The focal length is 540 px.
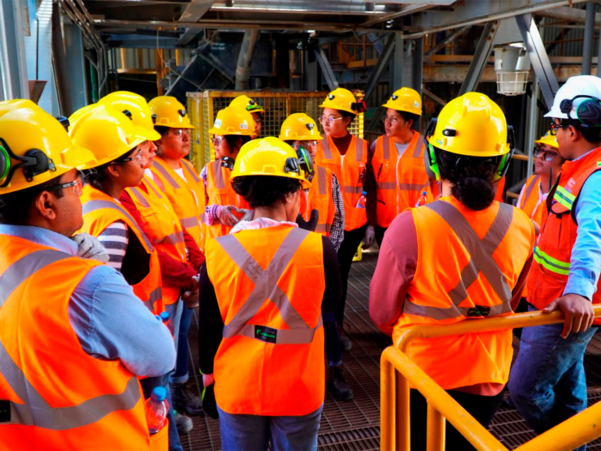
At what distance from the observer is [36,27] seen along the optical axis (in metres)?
4.03

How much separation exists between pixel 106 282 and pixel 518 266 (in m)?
1.57

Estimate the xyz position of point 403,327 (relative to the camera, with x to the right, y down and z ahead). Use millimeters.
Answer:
(426, 421, 2243)

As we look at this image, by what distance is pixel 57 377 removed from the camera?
151 centimetres

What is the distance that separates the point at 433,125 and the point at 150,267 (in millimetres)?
1473

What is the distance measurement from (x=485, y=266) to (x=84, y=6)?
4.88 m

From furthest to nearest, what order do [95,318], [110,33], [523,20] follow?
[110,33], [523,20], [95,318]

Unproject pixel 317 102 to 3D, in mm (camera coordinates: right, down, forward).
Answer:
(208, -1491, 6609)

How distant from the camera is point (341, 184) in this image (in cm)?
502

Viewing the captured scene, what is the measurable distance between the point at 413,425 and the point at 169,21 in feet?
16.8

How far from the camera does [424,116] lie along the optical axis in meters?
9.50

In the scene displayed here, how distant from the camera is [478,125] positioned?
2.19m

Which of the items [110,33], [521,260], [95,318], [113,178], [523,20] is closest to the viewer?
[95,318]

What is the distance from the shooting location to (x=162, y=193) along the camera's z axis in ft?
10.9

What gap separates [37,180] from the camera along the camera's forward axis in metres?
1.58

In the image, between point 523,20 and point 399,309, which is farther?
point 523,20

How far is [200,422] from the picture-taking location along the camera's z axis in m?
3.68

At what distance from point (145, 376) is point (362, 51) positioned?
1132 centimetres

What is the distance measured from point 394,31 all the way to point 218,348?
17.4 ft

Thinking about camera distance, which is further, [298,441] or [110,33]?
[110,33]

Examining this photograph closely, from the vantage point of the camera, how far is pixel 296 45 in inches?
347

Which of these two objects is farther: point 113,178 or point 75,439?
point 113,178

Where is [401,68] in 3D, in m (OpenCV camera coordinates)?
(1.25, -1.93, 6.70)
